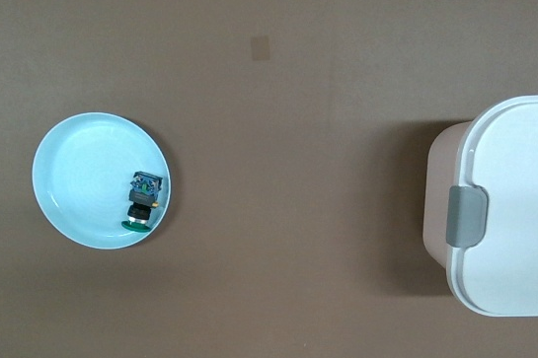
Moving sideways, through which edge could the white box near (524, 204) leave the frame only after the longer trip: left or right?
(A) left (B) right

(A) left

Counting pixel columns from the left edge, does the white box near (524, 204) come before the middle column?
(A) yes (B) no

(B) no

